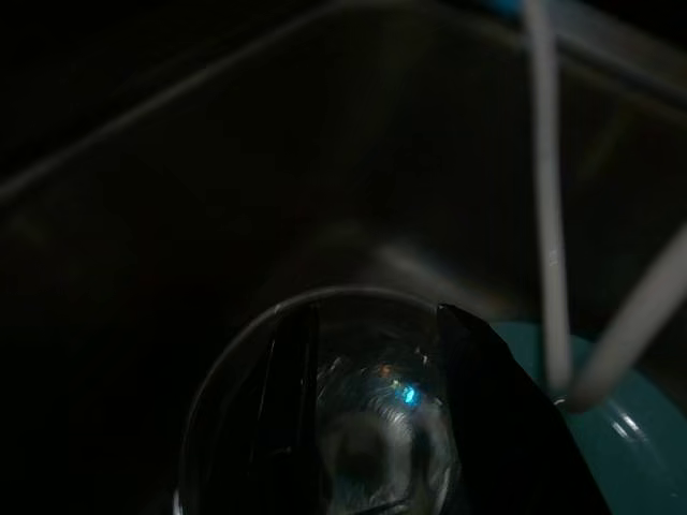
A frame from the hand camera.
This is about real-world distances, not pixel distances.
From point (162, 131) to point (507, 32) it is 18.2 centimeters.
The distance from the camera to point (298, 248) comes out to 30.2 centimeters.
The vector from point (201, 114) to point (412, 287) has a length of 20.8 centimeters.
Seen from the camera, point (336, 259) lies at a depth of 32.0 centimeters.
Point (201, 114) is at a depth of 17.3 centimeters.
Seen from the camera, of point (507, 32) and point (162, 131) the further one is point (507, 32).
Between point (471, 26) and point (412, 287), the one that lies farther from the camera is point (412, 287).
